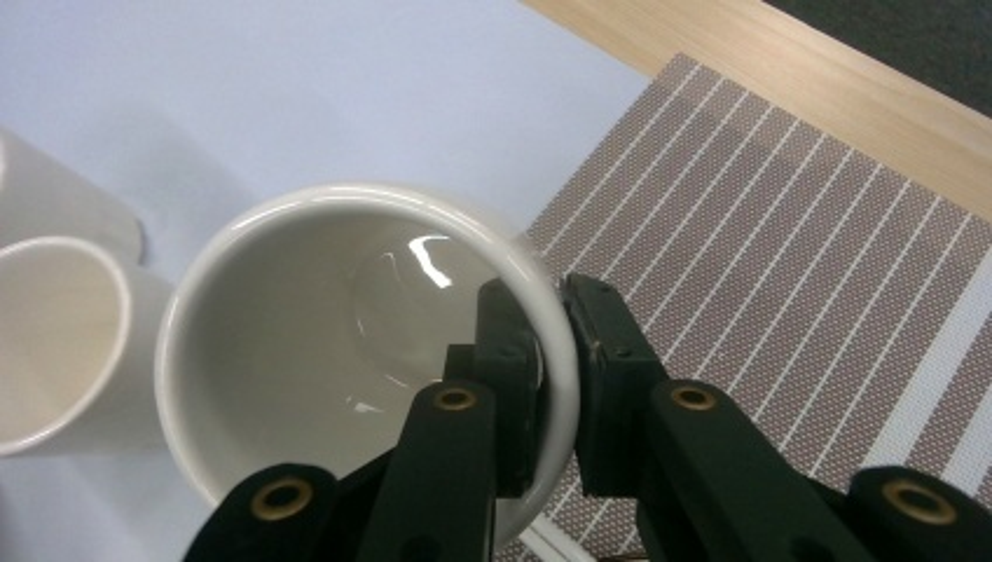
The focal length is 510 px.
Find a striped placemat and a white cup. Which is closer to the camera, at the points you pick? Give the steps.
Striped placemat: at (796, 270), depth ≈ 20.5 cm
White cup: at (80, 300), depth ≈ 17.5 cm
Depths: 17.5 < 20.5
Answer: white cup
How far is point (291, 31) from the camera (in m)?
0.259
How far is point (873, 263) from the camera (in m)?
0.204
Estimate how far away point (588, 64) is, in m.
0.243
